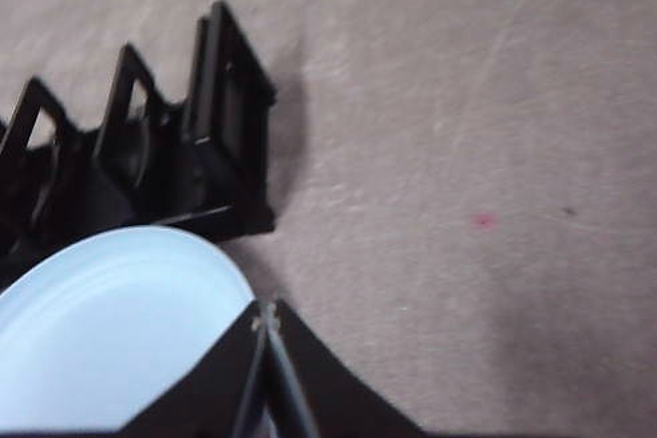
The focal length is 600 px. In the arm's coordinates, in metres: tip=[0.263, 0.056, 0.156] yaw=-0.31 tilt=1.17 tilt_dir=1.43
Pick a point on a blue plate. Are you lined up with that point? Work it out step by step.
Blue plate: pixel (90, 342)
Going straight down, the gripper lands: below the image
Error right in the image ~ -0.162 m
Error up in the image ~ 0.112 m
Image right, in the arm's axes = (cos(yaw), sin(yaw)) = (cos(-0.31), sin(-0.31)) = (0.952, -0.305)
Image up, in the arm's axes = (-sin(yaw), cos(yaw)) = (0.305, 0.952)
Move = error right * image right + error up * image up = -0.162 * (0.952, -0.305) + 0.112 * (0.305, 0.952) = (-0.120, 0.156) m
Target = tip + move = (0.263, 0.056) + (-0.120, 0.156) = (0.143, 0.212) m
Distance to move = sqrt((-0.120)**2 + 0.156**2) = 0.197 m
Lined up (within 0.02 m)? 0.197 >= 0.02, so no
